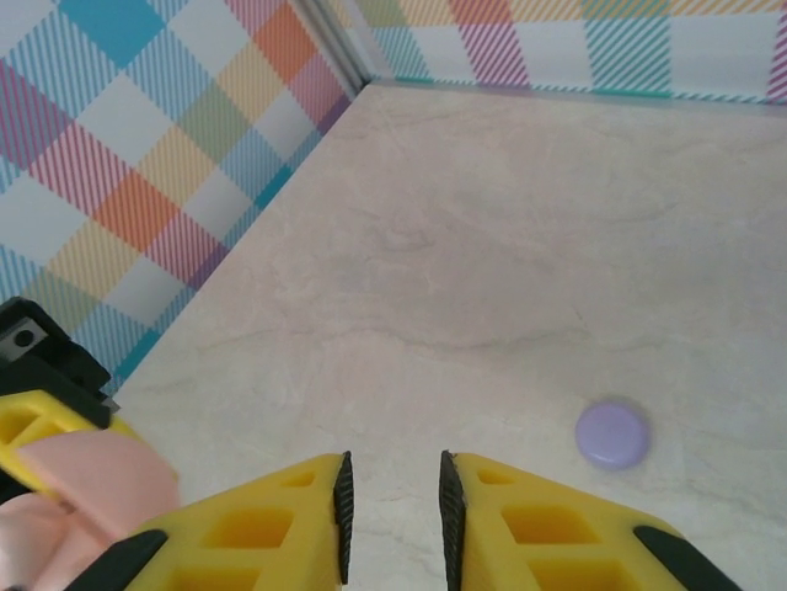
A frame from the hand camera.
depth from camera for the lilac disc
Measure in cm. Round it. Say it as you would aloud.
Thirty-five centimetres.
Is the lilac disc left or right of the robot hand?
Right.
